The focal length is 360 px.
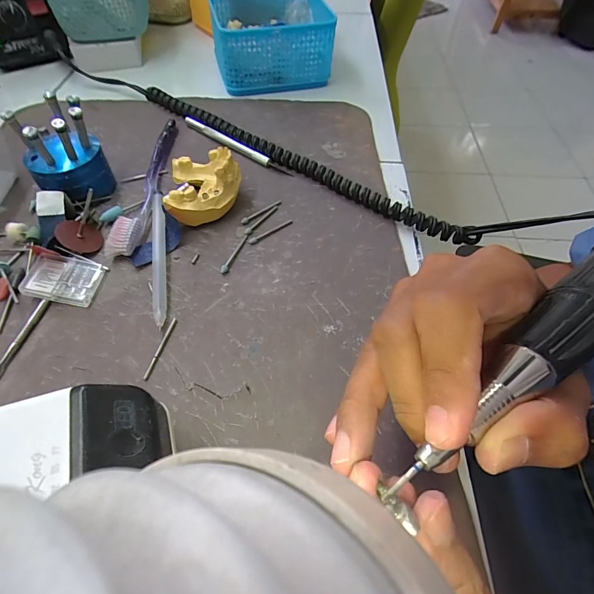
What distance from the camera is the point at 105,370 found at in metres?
0.21

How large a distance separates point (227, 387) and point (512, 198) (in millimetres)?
1898

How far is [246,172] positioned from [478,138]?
7.113 ft

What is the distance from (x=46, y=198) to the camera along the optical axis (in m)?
0.26

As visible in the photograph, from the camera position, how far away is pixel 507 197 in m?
1.72

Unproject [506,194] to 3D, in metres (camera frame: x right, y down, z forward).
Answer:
(0.953, -0.462, 1.722)

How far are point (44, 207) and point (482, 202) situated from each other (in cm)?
185.6

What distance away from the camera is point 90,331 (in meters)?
0.22

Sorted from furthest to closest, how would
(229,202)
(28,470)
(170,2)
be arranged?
(170,2) > (229,202) > (28,470)

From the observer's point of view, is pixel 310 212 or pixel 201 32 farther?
pixel 201 32

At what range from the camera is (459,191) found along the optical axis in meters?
1.70

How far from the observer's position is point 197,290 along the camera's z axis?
24.6 centimetres

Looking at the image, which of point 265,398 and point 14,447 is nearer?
point 14,447

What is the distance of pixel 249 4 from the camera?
449 mm

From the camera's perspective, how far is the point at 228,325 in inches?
9.08

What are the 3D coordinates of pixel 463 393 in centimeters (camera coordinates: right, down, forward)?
(5.0, 2.9, 10.9)

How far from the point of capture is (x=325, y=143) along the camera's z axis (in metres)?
0.36

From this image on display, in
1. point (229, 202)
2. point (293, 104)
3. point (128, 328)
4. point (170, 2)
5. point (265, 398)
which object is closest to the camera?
point (265, 398)

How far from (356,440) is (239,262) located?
0.17 m

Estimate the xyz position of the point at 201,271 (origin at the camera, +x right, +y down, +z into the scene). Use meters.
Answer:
(-0.070, -0.018, 0.258)

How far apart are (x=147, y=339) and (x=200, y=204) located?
0.367 ft

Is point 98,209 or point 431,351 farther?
point 98,209

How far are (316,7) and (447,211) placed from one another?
1.46 meters
